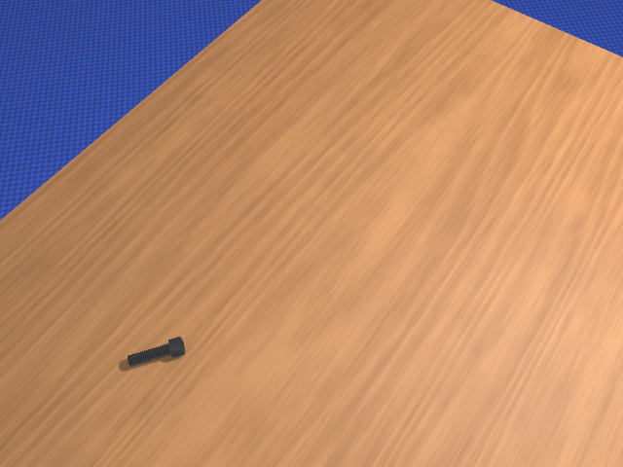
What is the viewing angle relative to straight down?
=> 29°
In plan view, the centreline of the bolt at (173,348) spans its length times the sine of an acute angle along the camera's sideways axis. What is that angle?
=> 73°
